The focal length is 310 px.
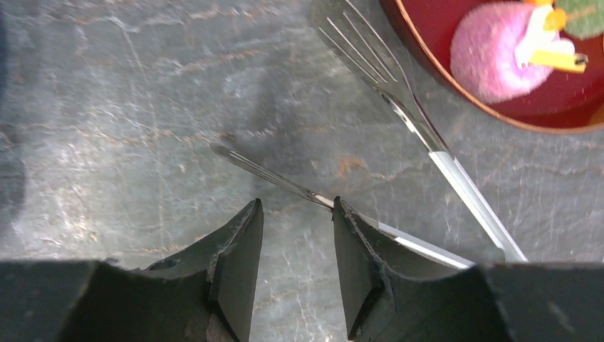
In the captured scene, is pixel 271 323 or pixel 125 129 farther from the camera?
pixel 271 323

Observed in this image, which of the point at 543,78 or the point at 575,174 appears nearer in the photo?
the point at 543,78

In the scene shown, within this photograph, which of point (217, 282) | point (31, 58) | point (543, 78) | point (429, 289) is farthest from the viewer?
point (543, 78)

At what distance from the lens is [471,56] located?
0.170 m

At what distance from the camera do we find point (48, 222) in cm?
15.1

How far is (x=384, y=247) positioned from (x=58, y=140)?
154 mm

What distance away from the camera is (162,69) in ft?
0.488

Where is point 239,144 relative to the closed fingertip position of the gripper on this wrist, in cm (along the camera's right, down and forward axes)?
(-3.1, -3.2, 1.7)

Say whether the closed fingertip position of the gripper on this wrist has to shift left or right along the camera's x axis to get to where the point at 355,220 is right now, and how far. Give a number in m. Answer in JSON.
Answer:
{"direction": "right", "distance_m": 0.022}

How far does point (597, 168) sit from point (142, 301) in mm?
328

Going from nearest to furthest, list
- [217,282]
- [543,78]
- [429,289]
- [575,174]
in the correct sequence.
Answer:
1. [429,289]
2. [217,282]
3. [543,78]
4. [575,174]

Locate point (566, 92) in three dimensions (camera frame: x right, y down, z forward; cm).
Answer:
(18.5, -5.5, 21.2)

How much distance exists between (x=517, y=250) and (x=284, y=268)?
0.185m

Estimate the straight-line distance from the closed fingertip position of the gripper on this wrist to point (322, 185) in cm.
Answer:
3.9

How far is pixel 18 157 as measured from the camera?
0.465 feet

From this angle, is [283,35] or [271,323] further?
[271,323]

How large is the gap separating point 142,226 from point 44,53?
0.091 meters

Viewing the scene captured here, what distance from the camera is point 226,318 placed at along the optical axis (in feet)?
0.240

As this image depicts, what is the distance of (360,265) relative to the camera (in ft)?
0.260

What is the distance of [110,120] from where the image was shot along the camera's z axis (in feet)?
0.485

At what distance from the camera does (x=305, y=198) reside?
183mm

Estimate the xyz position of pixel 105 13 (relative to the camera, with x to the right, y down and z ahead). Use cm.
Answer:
(-8.8, -7.2, 13.8)

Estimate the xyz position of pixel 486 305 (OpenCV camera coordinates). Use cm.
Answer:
(2.0, 1.4, 3.3)

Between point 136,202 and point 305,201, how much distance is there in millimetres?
92

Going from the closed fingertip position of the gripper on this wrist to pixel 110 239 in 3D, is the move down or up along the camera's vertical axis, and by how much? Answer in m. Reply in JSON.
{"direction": "down", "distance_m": 0.018}

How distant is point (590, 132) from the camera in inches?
9.15

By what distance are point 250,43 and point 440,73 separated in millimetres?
99
